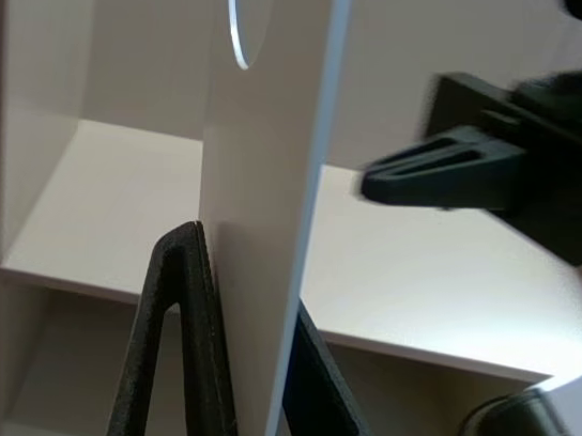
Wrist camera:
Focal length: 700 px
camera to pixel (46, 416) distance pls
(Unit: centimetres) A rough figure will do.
95 cm
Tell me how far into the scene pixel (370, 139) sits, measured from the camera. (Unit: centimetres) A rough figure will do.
116 cm
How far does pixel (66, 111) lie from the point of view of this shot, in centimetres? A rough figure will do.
94 cm
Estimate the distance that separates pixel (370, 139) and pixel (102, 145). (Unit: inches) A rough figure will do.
17 in
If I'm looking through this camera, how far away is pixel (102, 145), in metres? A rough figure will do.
1.01 m
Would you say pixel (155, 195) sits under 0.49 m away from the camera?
no
